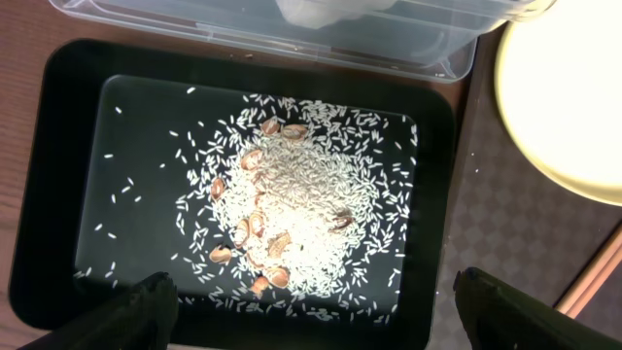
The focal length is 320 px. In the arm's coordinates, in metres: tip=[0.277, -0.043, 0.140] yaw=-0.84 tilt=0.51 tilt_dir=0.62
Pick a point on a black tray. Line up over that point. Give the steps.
Black tray: at (51, 299)
Where the gripper would land: (299, 230)
Error right in the picture ≈ -0.171 m
Error up in the picture ≈ -0.048 m
Picture right, in the arm's axes = (cos(yaw), sin(yaw)) = (cos(-0.84), sin(-0.84)) = (0.667, -0.745)
Picture up, in the arm's axes = (-sin(yaw), cos(yaw)) = (0.745, 0.667)
Move = error right · picture right + error up · picture up = -0.171 · (0.667, -0.745) + (-0.048) · (0.745, 0.667) = (-0.150, 0.095) m
Goal = tip + move = (0.277, -0.043) + (-0.150, 0.095) = (0.127, 0.052) m
Length of the move = √((-0.150)² + 0.095²) = 0.178 m
Lined up before moving (within 0.02 m)? 0.178 ≥ 0.02, so no
